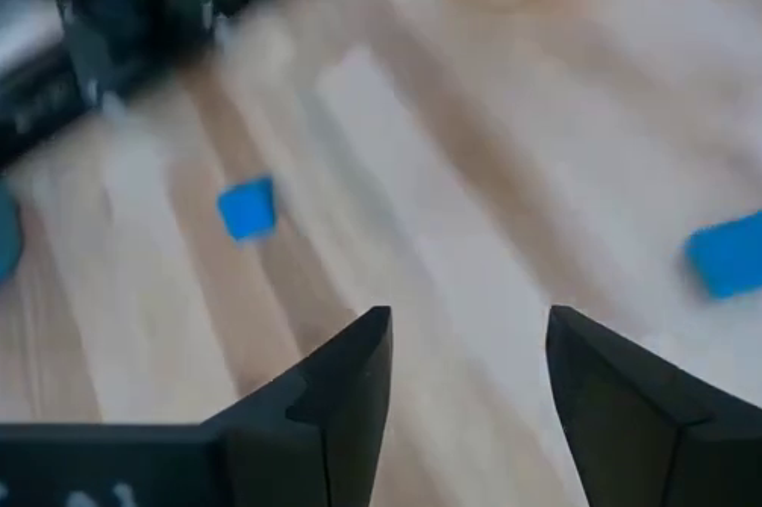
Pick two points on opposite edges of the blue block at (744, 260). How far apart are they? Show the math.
Physical span ≈ 3.2 cm
Edge pixels: (729, 222), (756, 288)
Span in pixels = √((756 − 729)² + (288 − 222)²) = 71 px
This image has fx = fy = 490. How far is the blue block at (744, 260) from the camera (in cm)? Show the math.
Depth = focal length × physical span ÷ span in pixels = 490 × 3.2 ÷ 71 = 22.1 cm
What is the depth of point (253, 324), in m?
0.29
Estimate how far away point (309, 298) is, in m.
0.29
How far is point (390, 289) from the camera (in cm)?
27.9
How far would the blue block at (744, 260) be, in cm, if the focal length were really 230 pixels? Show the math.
Depth = focal length × physical span ÷ span in pixels = 230 × 3.2 ÷ 71 = 10.4 cm
